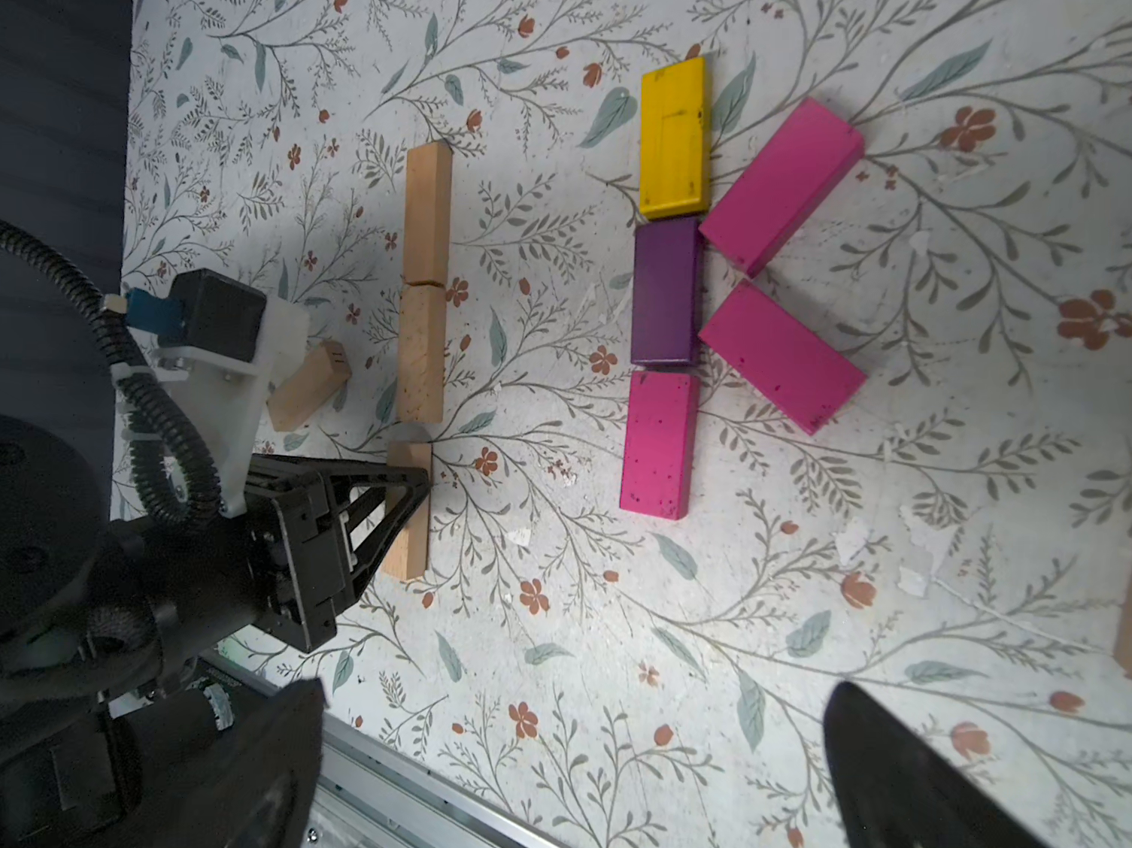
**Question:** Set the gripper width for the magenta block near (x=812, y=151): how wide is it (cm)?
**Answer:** 3.1 centimeters.

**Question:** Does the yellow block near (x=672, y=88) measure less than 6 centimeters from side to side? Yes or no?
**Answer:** Yes.

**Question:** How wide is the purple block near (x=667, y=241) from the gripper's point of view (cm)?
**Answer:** 2.9 centimeters.

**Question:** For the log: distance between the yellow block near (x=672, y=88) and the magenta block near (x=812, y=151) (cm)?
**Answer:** 6.9 centimeters.

